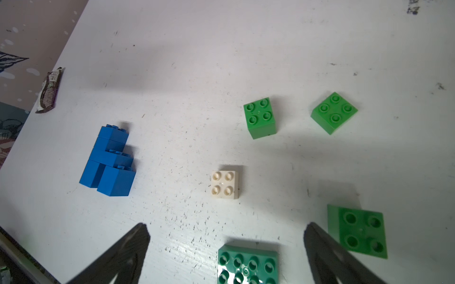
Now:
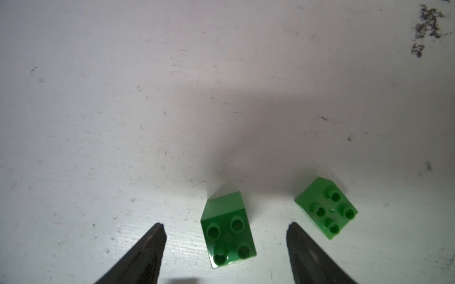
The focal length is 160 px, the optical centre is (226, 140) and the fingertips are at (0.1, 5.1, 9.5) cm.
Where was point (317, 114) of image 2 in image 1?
[327, 61]
